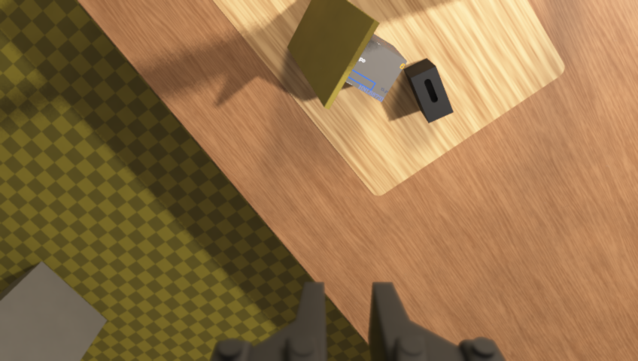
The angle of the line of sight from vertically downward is 24 degrees.
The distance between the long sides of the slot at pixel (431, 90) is 0.9 cm.
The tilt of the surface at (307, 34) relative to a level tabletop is 72 degrees.
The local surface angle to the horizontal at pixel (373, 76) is 0 degrees.
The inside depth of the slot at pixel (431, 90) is 1.3 cm.
